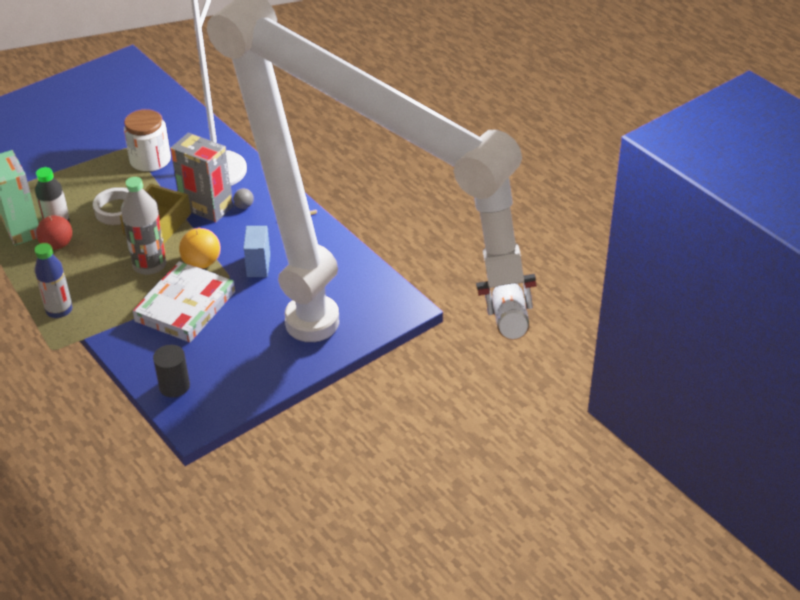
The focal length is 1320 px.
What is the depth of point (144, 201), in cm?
253.0
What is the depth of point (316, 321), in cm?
247.8
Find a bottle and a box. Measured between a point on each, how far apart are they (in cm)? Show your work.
Bottle: at (142, 229), depth ≈ 255.1 cm
Box: at (203, 175), depth ≈ 267.0 cm
Difference in the image plane ≈ 15.3 cm
Depth difference = 267.0 - 255.1 = 11.9 cm
Distance = √(difference in the image plane² + depth difference²) = √(15.3² + 11.9²) = 19.4 cm
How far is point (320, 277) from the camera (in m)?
2.403
